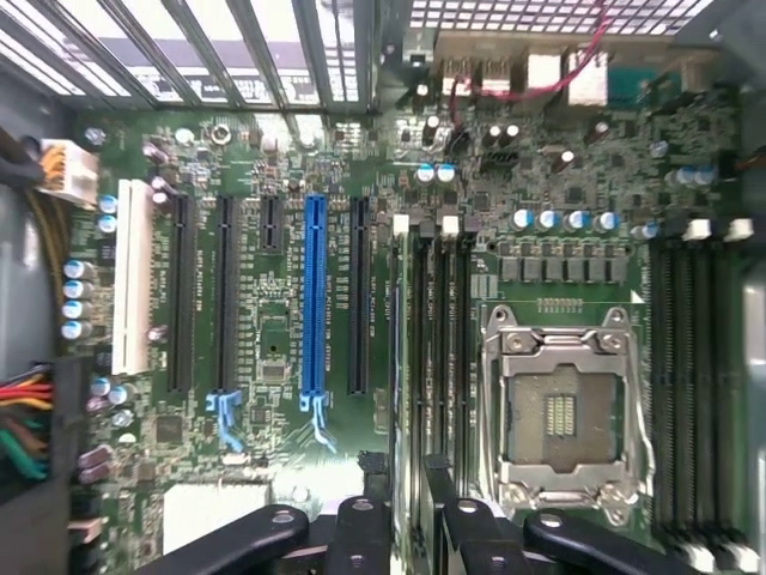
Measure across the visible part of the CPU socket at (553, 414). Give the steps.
Real span ≈ 8.0 cm
Opposite edges: (477, 413), (642, 417)
Apparent span = √((642 - 477)² + (417 - 413)²) = 165 px
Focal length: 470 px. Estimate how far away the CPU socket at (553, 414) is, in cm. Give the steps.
Depth = focal length × real span / apparent span = 470 × 8.0 / 165 = 22.8 cm
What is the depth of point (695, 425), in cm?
22.5
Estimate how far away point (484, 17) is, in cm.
18.5
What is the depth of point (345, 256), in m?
0.225
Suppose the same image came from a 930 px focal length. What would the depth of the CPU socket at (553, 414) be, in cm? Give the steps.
Depth = focal length × real span / apparent span = 930 × 8.0 / 165 = 45.1 cm
